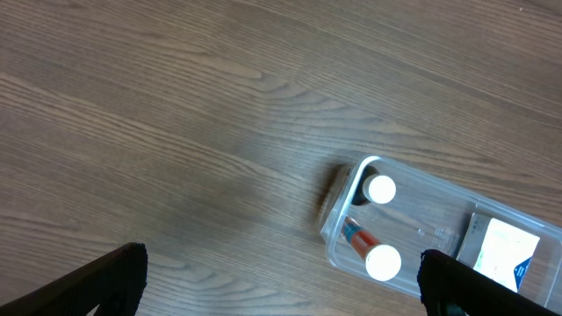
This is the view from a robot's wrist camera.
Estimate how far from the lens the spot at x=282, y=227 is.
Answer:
About 40.1 cm.
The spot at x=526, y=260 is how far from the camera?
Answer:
Roughly 38.4 cm from the viewpoint.
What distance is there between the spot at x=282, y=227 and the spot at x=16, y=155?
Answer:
~36.3 cm
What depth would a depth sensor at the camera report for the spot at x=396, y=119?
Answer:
About 41.9 cm from the camera.
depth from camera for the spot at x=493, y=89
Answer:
Depth: 43.4 cm.
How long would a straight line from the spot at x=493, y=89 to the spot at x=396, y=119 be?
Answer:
Looks like 16.5 cm.
